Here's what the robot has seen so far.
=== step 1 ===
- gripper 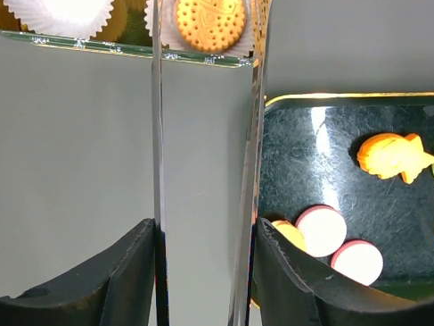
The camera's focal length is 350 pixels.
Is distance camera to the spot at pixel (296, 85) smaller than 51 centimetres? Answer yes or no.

Yes

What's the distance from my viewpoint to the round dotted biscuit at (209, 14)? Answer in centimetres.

Around 24.1 centimetres

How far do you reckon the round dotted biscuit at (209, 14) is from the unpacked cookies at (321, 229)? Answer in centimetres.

Around 18.8 centimetres

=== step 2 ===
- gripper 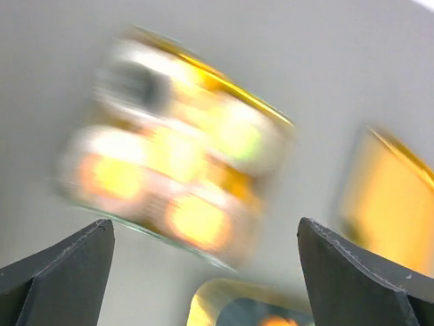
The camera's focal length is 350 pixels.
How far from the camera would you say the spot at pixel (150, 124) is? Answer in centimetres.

Around 33.5 centimetres

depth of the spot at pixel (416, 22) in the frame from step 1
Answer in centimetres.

Around 27.5 centimetres

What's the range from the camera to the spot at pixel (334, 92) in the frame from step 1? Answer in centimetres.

Around 28.0 centimetres

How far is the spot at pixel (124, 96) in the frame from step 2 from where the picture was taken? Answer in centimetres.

Around 33.5 centimetres

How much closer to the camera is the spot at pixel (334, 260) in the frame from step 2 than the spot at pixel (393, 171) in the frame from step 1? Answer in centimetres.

17.2 centimetres

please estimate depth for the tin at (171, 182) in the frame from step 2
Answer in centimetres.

Around 33.8 centimetres

